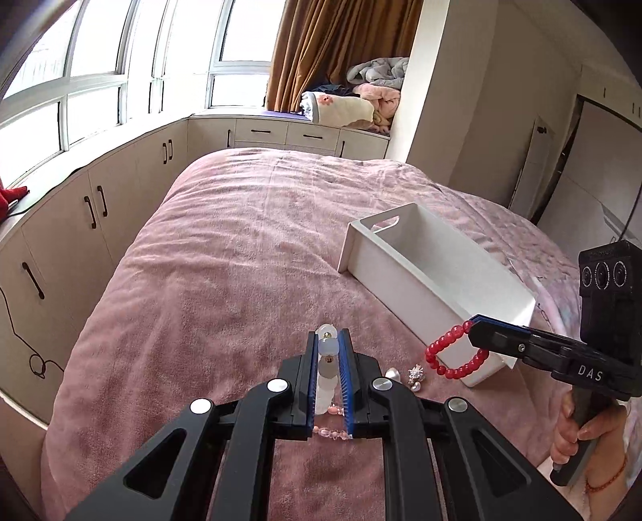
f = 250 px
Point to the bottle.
This photo doesn't show any bottle.

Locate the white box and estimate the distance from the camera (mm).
(405, 273), 307 millimeters

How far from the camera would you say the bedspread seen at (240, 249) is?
The bedspread seen at (240, 249) sits about 384 millimeters away.

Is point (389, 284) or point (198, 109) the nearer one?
I'd say point (389, 284).

